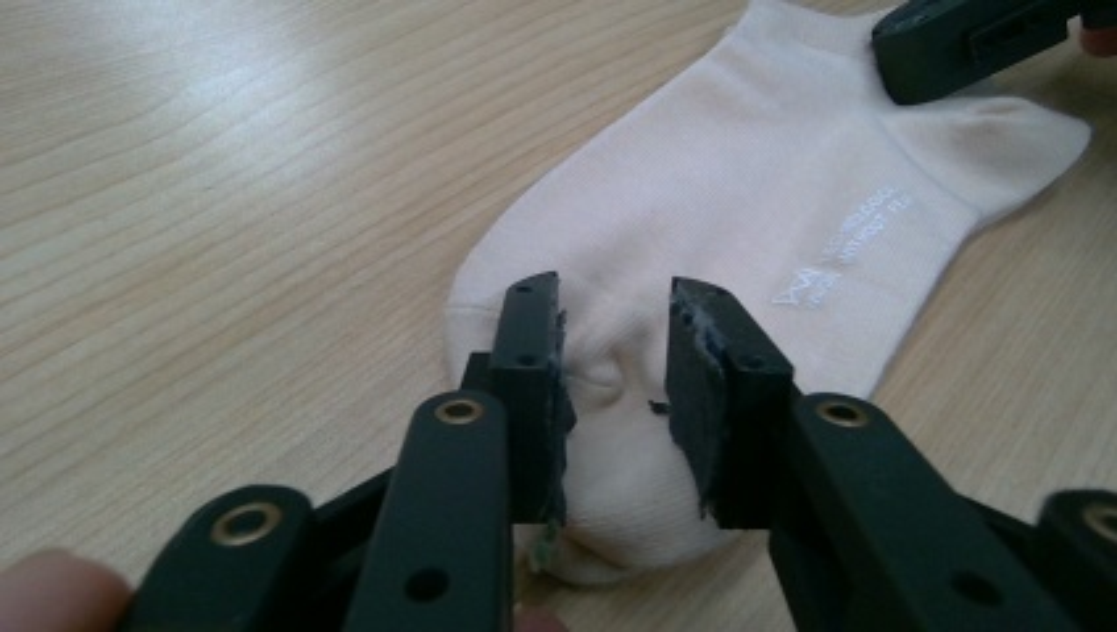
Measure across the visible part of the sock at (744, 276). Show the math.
Actual size ≈ 8.7 cm
Edge pixels: (600, 135), (865, 395)
Size in pixels = √((865 − 600)² + (395 − 135)²) = 371 px
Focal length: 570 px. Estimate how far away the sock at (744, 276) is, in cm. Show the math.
Distance = focal length × actual size / size in pixels = 570 × 8.7 / 371 = 13.4 cm
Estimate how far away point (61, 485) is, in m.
0.095
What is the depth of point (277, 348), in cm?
11.2
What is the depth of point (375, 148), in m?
0.143
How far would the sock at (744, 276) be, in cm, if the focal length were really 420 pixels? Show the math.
Distance = focal length × actual size / size in pixels = 420 × 8.7 / 371 = 9.8 cm
